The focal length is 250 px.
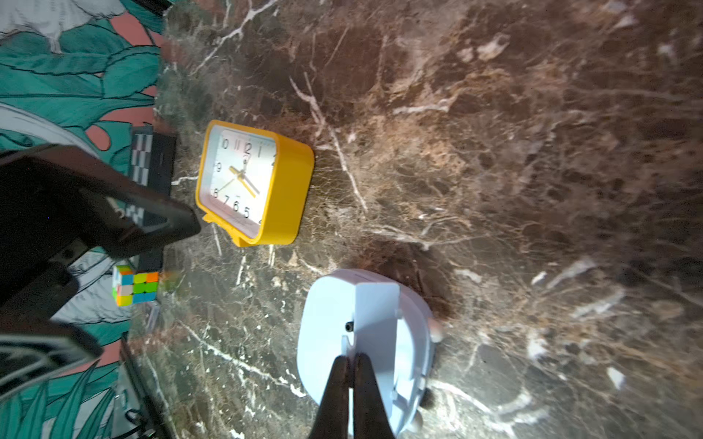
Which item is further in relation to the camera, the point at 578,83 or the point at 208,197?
the point at 208,197

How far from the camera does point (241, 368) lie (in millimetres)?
299

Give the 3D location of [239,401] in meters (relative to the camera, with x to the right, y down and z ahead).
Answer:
(-0.133, 0.200, 0.300)

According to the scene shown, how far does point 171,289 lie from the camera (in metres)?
0.435

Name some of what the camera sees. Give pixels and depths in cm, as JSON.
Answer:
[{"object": "thin blue battery lid", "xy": [377, 315], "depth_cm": 9.5}]

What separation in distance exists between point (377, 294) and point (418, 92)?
14.9 centimetres

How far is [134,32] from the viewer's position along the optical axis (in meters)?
0.522

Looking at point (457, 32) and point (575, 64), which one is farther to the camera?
point (457, 32)

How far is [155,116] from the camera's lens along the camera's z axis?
0.521 meters

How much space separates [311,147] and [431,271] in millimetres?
154

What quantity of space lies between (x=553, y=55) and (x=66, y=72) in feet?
2.449

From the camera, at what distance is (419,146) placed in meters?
0.178

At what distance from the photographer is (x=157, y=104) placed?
0.520 metres

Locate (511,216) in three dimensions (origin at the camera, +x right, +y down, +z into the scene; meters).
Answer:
(0.095, -0.005, 0.144)

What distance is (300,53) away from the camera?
25.8 centimetres

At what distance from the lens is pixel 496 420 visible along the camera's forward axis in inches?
5.66

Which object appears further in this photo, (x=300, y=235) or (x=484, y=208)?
(x=300, y=235)

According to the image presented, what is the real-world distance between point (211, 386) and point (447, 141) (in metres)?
0.405
